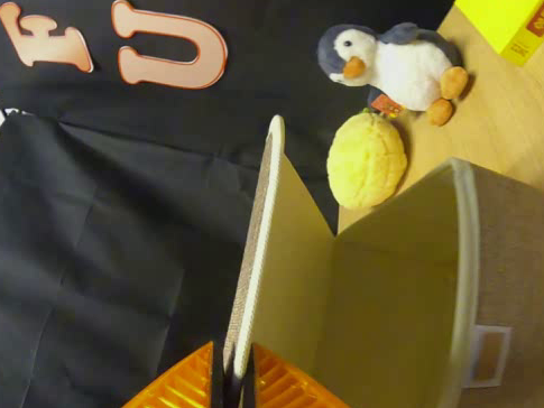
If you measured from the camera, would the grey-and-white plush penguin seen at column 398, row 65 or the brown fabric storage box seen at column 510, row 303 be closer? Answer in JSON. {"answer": "brown fabric storage box"}
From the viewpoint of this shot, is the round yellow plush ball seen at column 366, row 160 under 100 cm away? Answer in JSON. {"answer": true}
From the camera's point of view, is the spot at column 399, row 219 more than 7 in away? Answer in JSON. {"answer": true}
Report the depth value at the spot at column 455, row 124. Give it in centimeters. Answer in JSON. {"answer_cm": 47.5}
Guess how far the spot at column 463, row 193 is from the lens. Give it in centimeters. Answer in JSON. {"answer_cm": 19.3}
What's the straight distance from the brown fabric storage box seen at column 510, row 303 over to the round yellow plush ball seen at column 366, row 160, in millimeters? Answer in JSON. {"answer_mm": 418}
